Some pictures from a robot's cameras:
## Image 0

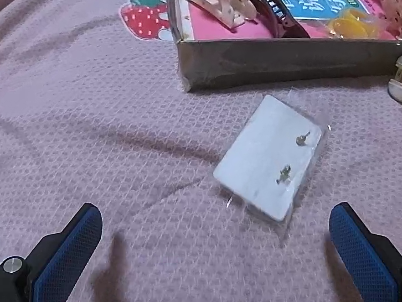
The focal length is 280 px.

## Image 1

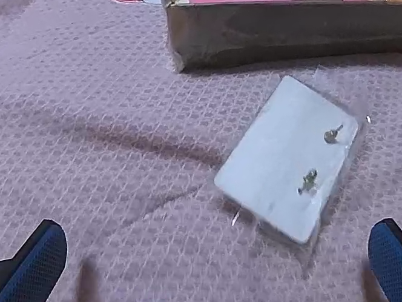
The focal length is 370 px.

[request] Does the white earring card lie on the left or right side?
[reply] right
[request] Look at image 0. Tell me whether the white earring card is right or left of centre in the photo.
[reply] right
